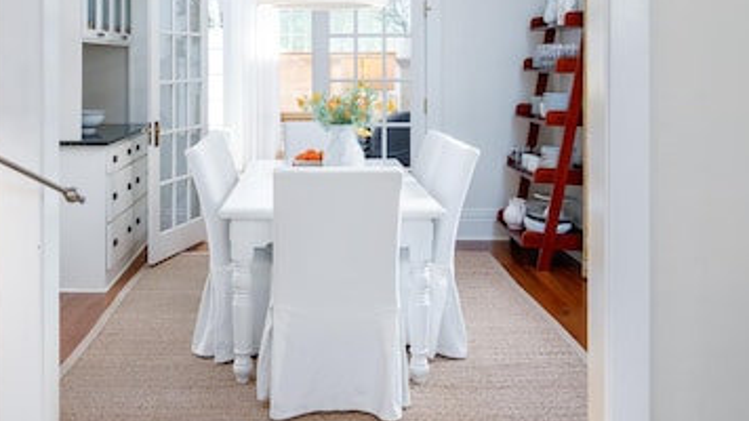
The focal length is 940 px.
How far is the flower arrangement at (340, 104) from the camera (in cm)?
419.1
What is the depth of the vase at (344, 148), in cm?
419.1
